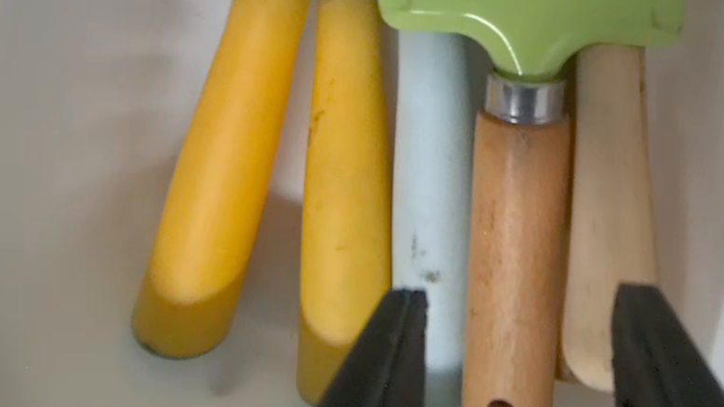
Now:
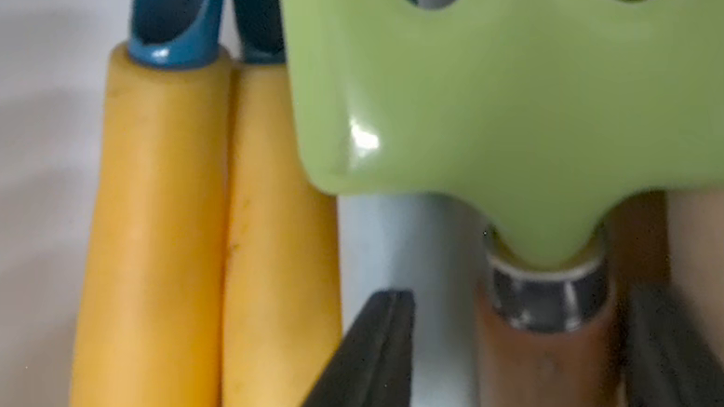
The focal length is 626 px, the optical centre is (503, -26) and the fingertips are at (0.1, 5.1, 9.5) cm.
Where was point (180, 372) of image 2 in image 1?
[252, 177]
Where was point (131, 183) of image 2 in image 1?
[246, 41]
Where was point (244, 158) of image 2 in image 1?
[328, 51]
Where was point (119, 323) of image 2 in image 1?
[219, 137]
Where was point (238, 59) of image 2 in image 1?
out of view
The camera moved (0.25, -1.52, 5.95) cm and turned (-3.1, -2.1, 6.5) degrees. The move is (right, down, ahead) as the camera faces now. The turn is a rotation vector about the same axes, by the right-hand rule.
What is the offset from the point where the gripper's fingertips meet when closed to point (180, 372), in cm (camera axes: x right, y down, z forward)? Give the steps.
In image 1: (252, 177)
Lens distortion: small
Corrected for the turn = (252, 177) rotated by (3.1, 2.1, -6.5) degrees = (304, 163)
Shift in y = 163 - 372 = -209 px
Pixels from centre = 163 - (-26) = 189 px
Depth = (focal length · move down - pixels from centre · move ahead) / shift = (626 · (-1.52) - 189 · 5.95) / (-209) = (-951.52 - 1124.55) / (-209) = -2076.07 / (-209) = 9.9 cm
Right of the camera ≈ -5.1 cm
Down from the camera ≈ 5.9 cm
Offset = (right, down, depth) - fingertips = (-5.1, 5.9, 9.9) - (0.1, 5.1, 9.5) = (-5.2, 0.8, 0.4) cm
Would closing now pinch that exact spot? no
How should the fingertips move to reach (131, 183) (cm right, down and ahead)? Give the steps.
In image 1: (246, 41)
Lens distortion: small
Corrected for the turn = (246, 41) rotated by (3.1, 2.1, -6.5) degrees = (281, 33)
Shift in x = 281 - 131 = 150 px
Pixels from centre = 281 - 503 = -222 px
Depth = (focal length · move right - pixels from centre · move ahead) / shift = (626 · 0.25 - (-222) · 5.95) / 150 = (156.5 - (-1320.9)) / 150 = 1477.4 / 150 = 9.8 cm
Right of the camera ≈ -5.9 cm
Down from the camera ≈ 3.1 cm
Offset = (right, down, depth) - fingertips = (-5.9, 3.1, 9.8) - (0.1, 5.1, 9.5) = (-6.0, -2.0, 0.3) cm
Would closing now pinch that exact spot? no
